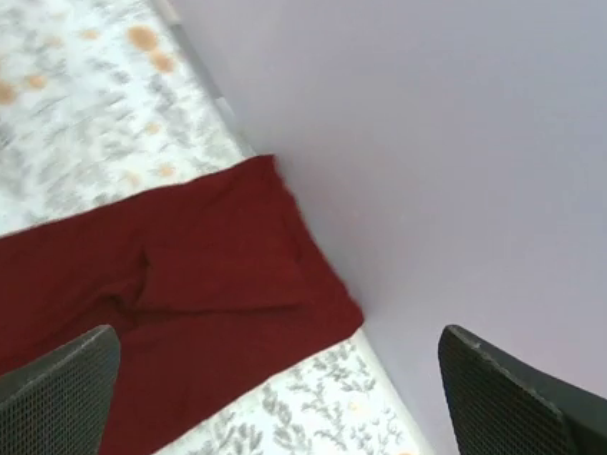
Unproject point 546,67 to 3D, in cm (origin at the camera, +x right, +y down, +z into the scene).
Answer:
(18.6, -12.2, 44.6)

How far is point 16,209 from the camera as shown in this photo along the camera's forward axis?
20.75 inches

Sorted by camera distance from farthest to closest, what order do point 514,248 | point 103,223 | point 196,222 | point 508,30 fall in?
point 196,222
point 103,223
point 514,248
point 508,30

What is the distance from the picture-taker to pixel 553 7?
16.92 inches

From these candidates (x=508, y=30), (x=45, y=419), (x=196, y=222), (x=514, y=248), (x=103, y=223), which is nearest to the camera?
(x=45, y=419)

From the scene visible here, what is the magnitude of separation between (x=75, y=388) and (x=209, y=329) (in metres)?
0.462

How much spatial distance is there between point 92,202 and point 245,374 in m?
0.236

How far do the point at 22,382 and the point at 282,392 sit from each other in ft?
1.675

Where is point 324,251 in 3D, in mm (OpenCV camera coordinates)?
(25, 30, 696)

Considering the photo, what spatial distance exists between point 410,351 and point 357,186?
198 mm

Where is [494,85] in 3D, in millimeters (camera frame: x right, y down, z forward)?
(158, -118, 480)

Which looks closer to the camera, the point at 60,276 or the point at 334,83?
the point at 60,276

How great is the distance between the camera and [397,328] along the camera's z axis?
648mm

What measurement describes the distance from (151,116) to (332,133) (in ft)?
0.709

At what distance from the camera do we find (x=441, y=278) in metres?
0.580

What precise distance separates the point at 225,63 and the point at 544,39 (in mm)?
399

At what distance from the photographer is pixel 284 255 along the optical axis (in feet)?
2.165

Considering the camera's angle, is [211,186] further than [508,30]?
Yes

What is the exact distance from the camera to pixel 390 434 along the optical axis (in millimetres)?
633

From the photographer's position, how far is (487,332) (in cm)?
56.0

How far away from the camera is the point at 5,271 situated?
49.0cm

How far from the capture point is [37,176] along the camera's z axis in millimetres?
554

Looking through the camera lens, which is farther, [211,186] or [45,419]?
[211,186]
